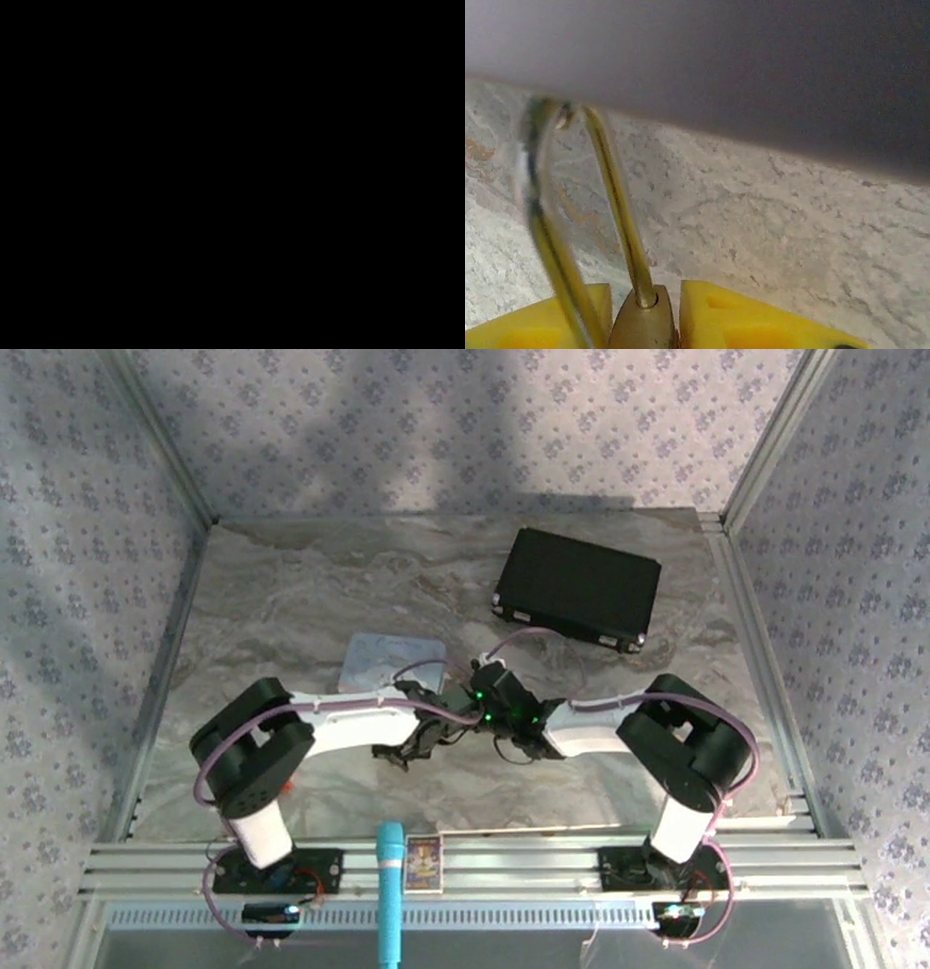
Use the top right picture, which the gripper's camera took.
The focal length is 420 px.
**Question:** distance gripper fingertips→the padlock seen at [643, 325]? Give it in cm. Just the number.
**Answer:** 0.9

